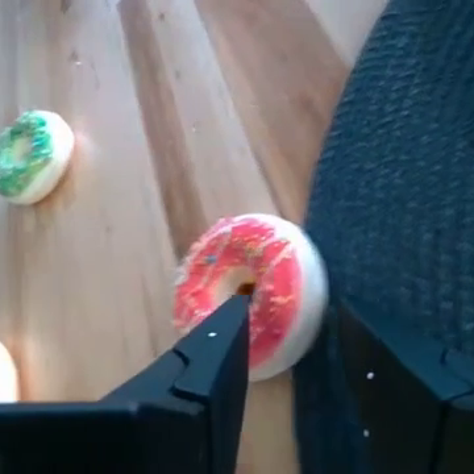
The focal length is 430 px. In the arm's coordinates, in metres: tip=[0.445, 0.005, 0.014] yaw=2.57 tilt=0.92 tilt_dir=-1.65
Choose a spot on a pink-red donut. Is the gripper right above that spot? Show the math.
Pink-red donut: pixel (254, 257)
Where the gripper would land: (300, 310)
Offset right in the picture ~ -0.011 m
Offset up in the picture ~ 0.015 m
Picture right, in the arm's axes = (cos(yaw), sin(yaw)) = (cos(2.57), sin(2.57)) = (-0.841, 0.541)
Picture up, in the arm's axes = (-sin(yaw), cos(yaw)) = (-0.541, -0.841)
Move = offset right * picture right + offset up * picture up = -0.011 * (-0.841, 0.541) + 0.015 * (-0.541, -0.841) = (0.001, -0.019) m
Goal = tip + move = (0.445, 0.005) + (0.001, -0.019) = (0.446, -0.014) m
Distance to move = sqrt(0.001**2 + (-0.019)**2) = 0.019 m
Lined up (within 0.02 m)? 0.019 < 0.02, so yes
